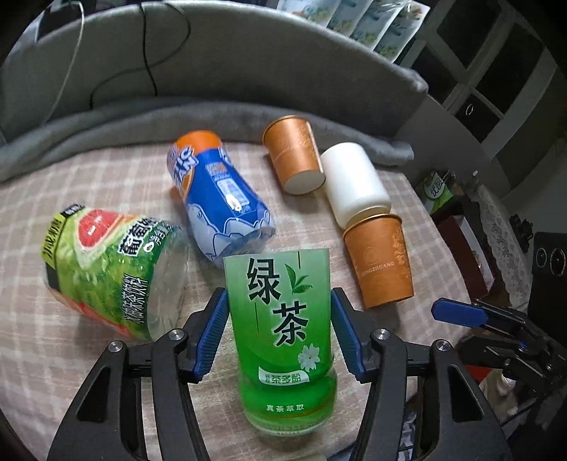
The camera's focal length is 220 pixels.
> Please determine whether the surface at (x=221, y=229) is closer to the camera than the surface at (x=113, y=195). Yes or no?
Yes.
> Range to the surface at (x=291, y=59)?
23.6 centimeters.
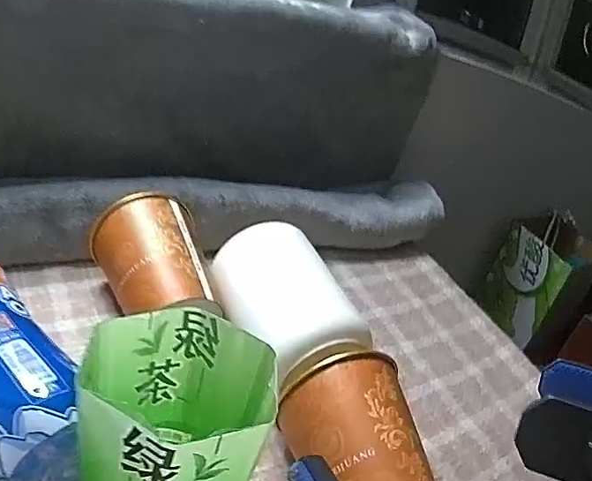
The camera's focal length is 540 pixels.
> Please determine whether the surface at (x=532, y=223) is closer to the camera than the surface at (x=531, y=445). Yes or no?
No.
> Range to the surface at (x=159, y=368)?
17.2 centimeters.
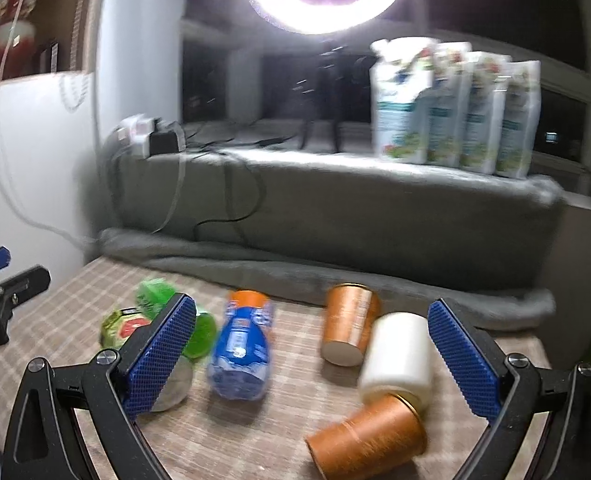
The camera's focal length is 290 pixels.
> Please determine whether the surface at (x=207, y=119) is closer to the camera than the surface at (x=374, y=308). Yes or no?
No.
> Range to the surface at (x=318, y=416)?
25.5 centimeters.
